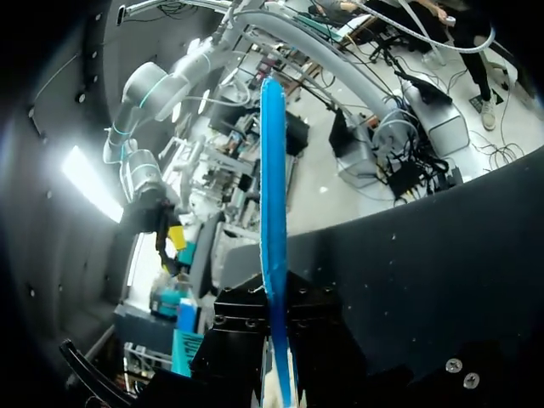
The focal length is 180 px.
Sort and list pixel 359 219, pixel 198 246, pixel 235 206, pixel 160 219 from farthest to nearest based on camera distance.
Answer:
pixel 235 206, pixel 198 246, pixel 160 219, pixel 359 219

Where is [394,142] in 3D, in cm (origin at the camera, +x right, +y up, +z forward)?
(64.0, 36.3, 77.9)

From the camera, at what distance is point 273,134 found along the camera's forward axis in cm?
7.2

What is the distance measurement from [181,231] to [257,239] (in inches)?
48.59

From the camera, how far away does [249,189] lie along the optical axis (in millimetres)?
2404

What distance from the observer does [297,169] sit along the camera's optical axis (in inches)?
81.95

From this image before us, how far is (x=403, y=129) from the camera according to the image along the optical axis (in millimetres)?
680

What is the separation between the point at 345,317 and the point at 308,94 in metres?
3.47

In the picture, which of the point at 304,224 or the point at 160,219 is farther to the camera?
the point at 304,224

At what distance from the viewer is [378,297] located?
0.16m

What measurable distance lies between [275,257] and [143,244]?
18.189 ft

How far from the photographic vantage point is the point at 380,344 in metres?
0.13

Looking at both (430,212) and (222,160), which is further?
(222,160)

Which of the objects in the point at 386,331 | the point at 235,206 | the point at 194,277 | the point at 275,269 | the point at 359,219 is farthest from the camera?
the point at 235,206

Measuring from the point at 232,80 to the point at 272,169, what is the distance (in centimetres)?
549.9

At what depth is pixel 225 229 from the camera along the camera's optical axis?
4.517ft

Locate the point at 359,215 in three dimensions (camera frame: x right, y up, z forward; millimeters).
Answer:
(490, -38, 988)

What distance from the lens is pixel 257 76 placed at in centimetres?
348.7

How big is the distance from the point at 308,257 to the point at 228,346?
0.25 meters

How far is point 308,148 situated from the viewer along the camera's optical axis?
2.04m

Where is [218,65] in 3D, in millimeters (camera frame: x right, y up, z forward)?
(-221, 535, 486)

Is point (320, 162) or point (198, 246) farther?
point (198, 246)

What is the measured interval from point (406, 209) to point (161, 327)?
194.6 cm
